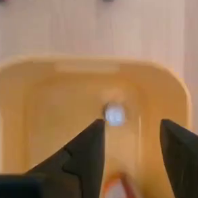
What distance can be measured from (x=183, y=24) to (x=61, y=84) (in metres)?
0.147

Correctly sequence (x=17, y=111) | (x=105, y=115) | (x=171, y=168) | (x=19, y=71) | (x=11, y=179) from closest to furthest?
(x=11, y=179), (x=171, y=168), (x=19, y=71), (x=17, y=111), (x=105, y=115)

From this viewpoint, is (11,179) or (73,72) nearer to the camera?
(11,179)

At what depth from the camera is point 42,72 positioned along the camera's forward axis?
183 mm

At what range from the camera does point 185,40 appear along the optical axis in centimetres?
23.7

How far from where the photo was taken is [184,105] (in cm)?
16.3

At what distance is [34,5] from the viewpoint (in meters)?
0.227

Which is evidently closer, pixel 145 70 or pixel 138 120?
pixel 145 70

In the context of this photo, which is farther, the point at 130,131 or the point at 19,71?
the point at 130,131

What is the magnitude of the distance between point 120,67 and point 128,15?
9.1 centimetres

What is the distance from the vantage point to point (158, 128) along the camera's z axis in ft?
0.686

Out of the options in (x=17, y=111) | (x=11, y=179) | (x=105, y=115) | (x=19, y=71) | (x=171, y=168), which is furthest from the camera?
(x=105, y=115)

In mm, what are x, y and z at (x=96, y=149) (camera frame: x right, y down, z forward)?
(-1, 20, 85)

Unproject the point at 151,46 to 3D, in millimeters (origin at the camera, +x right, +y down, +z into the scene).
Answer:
(56, -57, 235)

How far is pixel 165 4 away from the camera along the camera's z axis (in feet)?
0.771

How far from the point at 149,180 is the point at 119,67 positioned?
0.124m

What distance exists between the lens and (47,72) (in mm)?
189

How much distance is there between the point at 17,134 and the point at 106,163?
9.4 cm

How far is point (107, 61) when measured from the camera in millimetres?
157

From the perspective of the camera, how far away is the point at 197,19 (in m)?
0.238

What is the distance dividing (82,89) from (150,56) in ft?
0.265

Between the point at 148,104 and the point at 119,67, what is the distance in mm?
71

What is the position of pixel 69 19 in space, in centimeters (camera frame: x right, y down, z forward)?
(-3.0, -8.3, 22.9)
